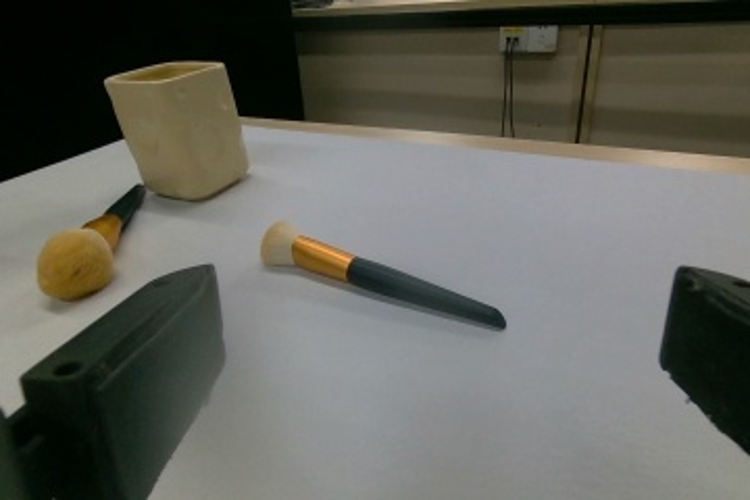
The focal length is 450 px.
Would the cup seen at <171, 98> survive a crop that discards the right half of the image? Yes
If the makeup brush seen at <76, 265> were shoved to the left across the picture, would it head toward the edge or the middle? The edge
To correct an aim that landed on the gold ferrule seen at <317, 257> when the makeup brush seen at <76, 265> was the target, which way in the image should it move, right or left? Left
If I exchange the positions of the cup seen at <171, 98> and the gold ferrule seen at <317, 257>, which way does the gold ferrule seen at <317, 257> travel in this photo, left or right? Left
